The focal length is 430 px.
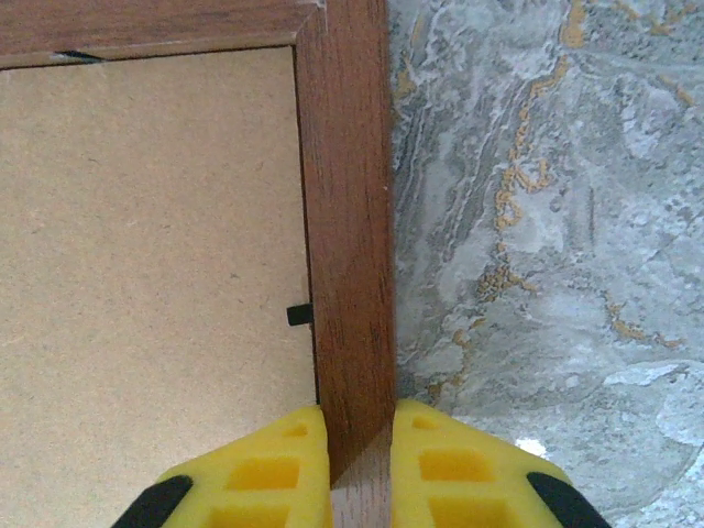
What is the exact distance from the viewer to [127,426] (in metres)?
0.107

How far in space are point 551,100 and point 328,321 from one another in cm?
6.1

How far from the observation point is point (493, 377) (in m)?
0.096

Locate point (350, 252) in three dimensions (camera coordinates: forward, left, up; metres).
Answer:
(0.082, 0.001, 0.002)

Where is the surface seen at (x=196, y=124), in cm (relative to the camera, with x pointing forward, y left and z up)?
(8.7, 3.2, 2.9)

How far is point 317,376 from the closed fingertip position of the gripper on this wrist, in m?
0.014

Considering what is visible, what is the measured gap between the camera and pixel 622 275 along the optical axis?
0.088 m

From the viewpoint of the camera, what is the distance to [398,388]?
3.96 inches

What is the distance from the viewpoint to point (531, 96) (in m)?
0.082

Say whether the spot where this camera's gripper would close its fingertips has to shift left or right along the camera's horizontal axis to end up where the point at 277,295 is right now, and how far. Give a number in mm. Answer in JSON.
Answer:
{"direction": "left", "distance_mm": 18}

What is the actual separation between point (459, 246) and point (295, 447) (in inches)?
2.00

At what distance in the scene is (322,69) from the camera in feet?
0.253

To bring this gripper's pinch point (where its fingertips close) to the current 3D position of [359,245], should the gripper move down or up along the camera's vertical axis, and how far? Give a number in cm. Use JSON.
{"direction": "up", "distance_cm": 3.9}

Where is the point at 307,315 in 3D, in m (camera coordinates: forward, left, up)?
(0.094, 0.010, -0.011)

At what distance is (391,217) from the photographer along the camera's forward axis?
8.0cm

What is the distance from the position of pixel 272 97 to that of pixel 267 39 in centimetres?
1.0

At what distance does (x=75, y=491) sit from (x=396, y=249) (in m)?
0.107

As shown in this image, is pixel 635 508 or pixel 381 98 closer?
pixel 381 98

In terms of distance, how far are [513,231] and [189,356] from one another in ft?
0.254

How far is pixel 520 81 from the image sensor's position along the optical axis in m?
0.082

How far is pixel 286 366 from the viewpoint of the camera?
98 mm

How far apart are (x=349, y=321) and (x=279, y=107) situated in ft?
0.147

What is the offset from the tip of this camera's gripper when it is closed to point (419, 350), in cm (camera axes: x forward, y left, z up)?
(0.4, -1.4, 1.6)
